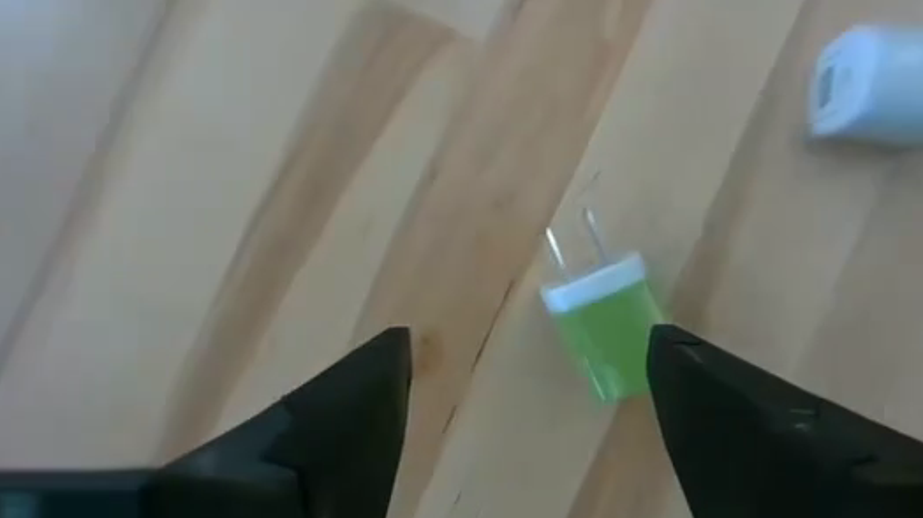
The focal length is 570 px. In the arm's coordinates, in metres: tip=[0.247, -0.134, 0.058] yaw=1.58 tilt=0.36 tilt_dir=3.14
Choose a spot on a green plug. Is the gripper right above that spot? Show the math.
Green plug: pixel (605, 330)
Going straight down, the gripper lands at: (512, 310)
Error right in the picture ≈ 0.024 m
Error up in the picture ≈ -0.003 m
Picture right, in the arm's axes = (cos(yaw), sin(yaw)) = (cos(1.58), sin(1.58)) = (-0.009, 1.000)
Picture up, in the arm's axes = (-sin(yaw), cos(yaw)) = (-1.000, -0.009)
Move = error right · picture right + error up · picture up = 0.024 · (-0.009, 1.000) + (-0.003) · (-1.000, -0.009) = (0.003, 0.024) m
Goal = tip + move = (0.247, -0.134) + (0.003, 0.024) = (0.250, -0.110) m
Length of the move = √(0.003² + 0.024²) = 0.024 m
Lined up (within 0.02 m)? 0.024 ≥ 0.02, so no
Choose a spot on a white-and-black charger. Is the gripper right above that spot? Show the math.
White-and-black charger: pixel (899, 83)
Going straight down, the gripper lands at: (512, 310)
Error right in the picture ≈ 0.104 m
Error up in the picture ≈ 0.064 m
Picture right, in the arm's axes = (cos(yaw), sin(yaw)) = (cos(1.58), sin(1.58)) = (-0.009, 1.000)
Picture up, in the arm's axes = (-sin(yaw), cos(yaw)) = (-1.000, -0.009)
Move = error right · picture right + error up · picture up = 0.104 · (-0.009, 1.000) + 0.064 · (-1.000, -0.009) = (-0.065, 0.103) m
Goal = tip + move = (0.247, -0.134) + (-0.065, 0.103) = (0.182, -0.031) m
Length of the move = √((-0.065)² + 0.103²) = 0.122 m
Lined up (within 0.02 m)? 0.122 ≥ 0.02, so no
